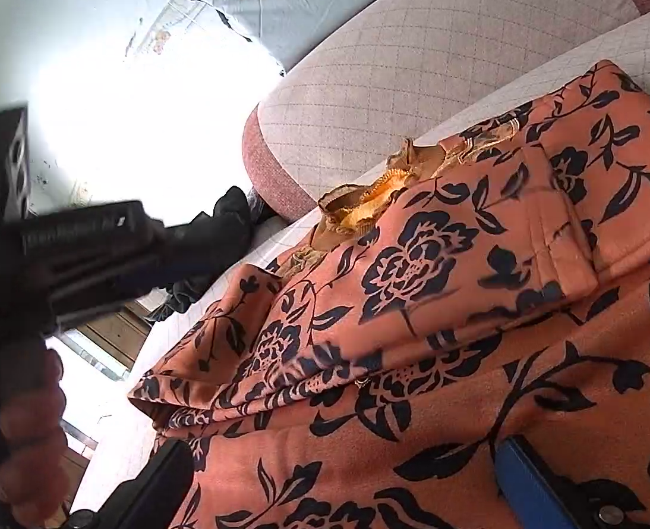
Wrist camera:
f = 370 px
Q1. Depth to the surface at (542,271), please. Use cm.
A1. 12.8

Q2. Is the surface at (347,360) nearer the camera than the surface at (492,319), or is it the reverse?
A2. surface at (492,319)

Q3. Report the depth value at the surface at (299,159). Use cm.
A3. 58.5

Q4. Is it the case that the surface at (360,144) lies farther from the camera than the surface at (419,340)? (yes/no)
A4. Yes.

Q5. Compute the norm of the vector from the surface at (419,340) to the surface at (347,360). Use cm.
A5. 4.0

